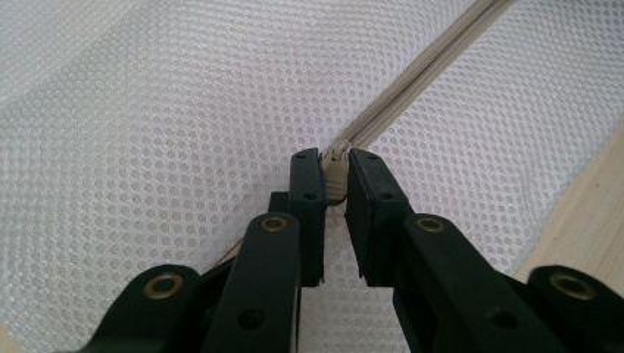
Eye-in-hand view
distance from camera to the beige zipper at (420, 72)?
15.0 cm
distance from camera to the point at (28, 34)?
13.8 cm
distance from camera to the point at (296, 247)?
6.4 cm
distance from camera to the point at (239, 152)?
13.3 cm
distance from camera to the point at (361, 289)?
12.4 cm
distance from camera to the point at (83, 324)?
11.3 cm
